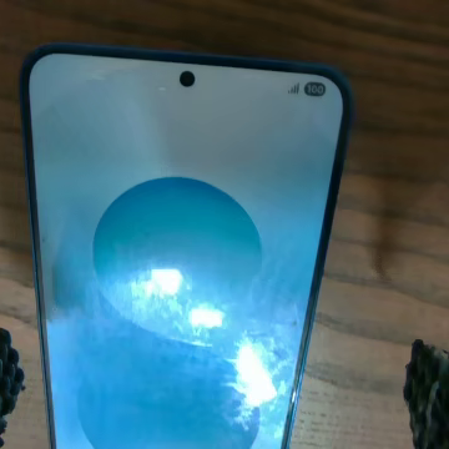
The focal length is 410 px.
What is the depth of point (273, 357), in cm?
11.5
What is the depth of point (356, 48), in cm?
9.6
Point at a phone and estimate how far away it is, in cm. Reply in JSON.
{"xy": [185, 144], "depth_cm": 9.4}
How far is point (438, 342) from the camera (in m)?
0.124
